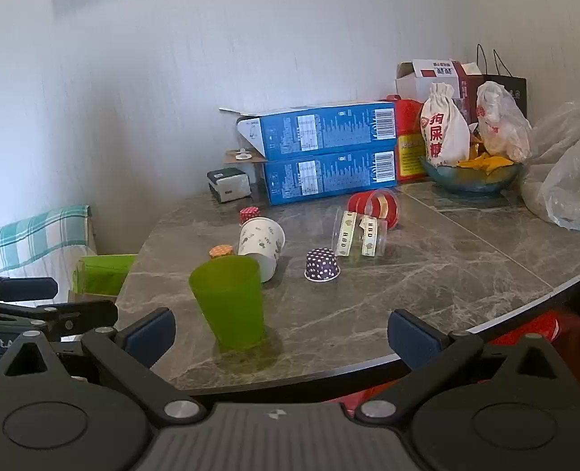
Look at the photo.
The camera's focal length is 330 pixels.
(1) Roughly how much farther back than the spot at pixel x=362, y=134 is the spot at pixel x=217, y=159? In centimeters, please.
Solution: That's about 23.3 cm.
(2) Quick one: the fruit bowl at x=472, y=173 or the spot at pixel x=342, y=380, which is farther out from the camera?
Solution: Probably the fruit bowl at x=472, y=173.
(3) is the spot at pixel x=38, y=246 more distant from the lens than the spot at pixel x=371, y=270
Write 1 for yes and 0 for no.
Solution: 1
